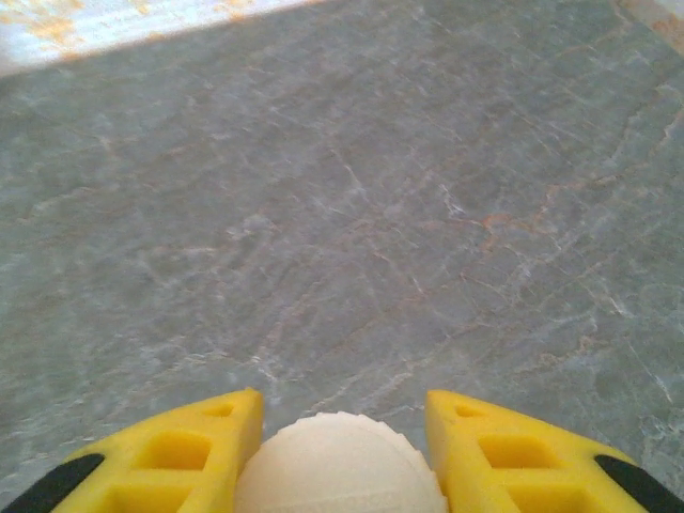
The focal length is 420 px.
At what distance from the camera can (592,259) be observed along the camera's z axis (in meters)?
0.234

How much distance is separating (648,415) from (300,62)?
318 millimetres

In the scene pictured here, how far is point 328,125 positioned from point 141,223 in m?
0.140

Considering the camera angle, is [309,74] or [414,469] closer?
[414,469]

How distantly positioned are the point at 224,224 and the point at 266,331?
76 millimetres

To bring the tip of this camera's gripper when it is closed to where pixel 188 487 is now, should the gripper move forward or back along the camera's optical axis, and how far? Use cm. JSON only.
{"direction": "back", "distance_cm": 3.7}

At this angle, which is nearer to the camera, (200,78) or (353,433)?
(353,433)

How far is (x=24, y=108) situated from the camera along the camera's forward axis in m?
0.316

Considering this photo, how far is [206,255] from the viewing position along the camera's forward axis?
245mm

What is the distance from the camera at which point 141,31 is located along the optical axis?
1.150 feet

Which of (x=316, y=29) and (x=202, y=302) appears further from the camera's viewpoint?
(x=316, y=29)

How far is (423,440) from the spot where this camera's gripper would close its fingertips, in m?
0.116

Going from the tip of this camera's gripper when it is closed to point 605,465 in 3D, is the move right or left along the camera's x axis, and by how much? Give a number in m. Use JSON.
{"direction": "right", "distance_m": 0.038}

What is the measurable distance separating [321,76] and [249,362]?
0.222 metres

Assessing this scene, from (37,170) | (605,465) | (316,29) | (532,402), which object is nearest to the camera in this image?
(605,465)

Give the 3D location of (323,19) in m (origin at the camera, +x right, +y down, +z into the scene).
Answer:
(-0.020, -0.201, 0.357)

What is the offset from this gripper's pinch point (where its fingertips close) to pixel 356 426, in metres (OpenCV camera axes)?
(0.002, -0.001, -0.012)

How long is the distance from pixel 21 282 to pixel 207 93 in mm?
178

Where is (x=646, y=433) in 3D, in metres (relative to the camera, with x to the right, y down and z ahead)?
(0.137, 0.082, 0.189)

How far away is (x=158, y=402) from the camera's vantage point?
0.205 meters

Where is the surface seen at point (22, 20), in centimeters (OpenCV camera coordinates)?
(-24.9, -17.8, 31.9)

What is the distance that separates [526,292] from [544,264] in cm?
2.1

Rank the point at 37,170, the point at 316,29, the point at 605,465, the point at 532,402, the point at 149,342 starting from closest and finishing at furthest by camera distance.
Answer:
the point at 605,465 < the point at 532,402 < the point at 149,342 < the point at 37,170 < the point at 316,29

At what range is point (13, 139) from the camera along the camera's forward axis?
0.300 m

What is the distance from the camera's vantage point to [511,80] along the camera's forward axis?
0.309 m

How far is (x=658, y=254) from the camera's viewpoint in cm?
23.3

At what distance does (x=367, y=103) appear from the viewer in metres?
0.303
